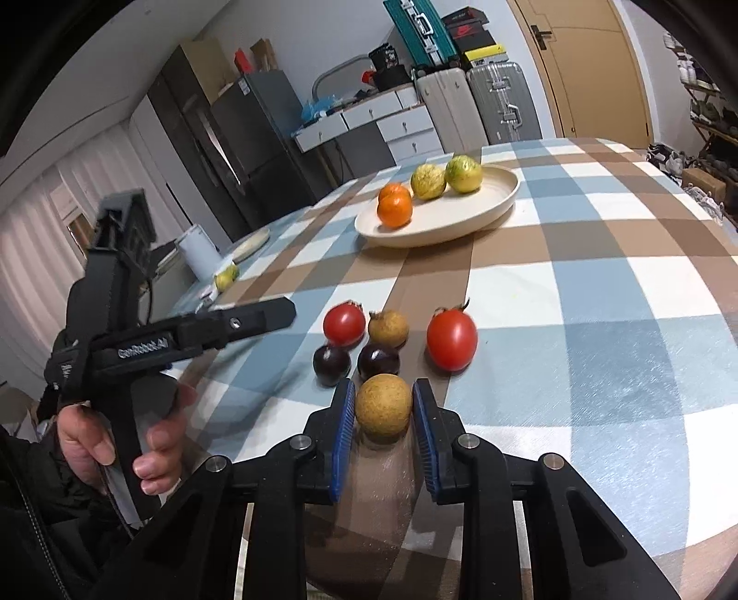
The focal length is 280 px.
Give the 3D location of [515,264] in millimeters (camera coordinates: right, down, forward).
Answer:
(105, -43, 201)

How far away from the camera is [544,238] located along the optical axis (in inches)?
8.29

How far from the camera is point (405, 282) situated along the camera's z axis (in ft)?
0.79

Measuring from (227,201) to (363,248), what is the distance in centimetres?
312.6

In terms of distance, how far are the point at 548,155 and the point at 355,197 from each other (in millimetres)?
390

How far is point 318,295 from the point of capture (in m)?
0.29

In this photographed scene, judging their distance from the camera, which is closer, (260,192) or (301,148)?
(301,148)

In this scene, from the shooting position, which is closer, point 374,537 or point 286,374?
point 374,537

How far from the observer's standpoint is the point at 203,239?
1.04 metres

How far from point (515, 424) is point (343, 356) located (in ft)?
0.37

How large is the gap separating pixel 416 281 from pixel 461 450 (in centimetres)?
17.7

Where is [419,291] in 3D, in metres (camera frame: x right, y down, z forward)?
(0.030, -0.022, 0.224)

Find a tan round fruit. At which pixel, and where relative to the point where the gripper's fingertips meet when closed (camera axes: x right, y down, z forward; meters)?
(384, 409), offset (0.000, 0.003, -0.009)

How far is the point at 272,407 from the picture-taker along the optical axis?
190 millimetres

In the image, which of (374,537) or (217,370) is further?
(217,370)

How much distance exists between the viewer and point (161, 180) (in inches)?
99.33

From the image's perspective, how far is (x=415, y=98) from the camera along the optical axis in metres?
1.53

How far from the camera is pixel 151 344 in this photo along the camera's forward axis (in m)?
0.11
